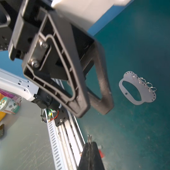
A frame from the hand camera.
Input: wondering how long the flat grey holed plate located at (133, 99) is
[inches]
Output: 5.5 in
Input: I'm about to grab the flat grey holed plate located at (133, 99). How wide is it (inches)?
Output: 3.8 in
Input: Please tell me the depth of the flat grey holed plate located at (133, 99) as seen from the camera. [inches]
Output: 15.3 in
